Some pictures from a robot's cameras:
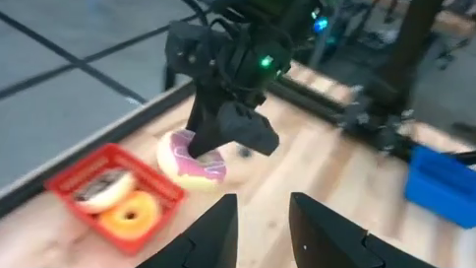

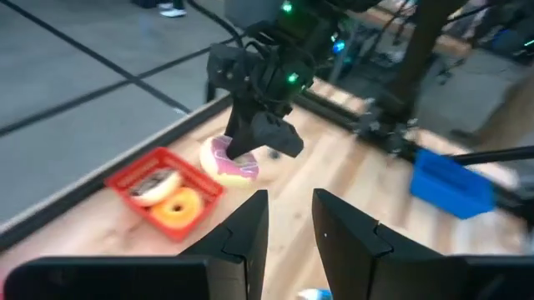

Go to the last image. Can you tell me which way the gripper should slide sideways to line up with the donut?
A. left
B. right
A. left
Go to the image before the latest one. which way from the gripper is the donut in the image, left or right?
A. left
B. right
A. left
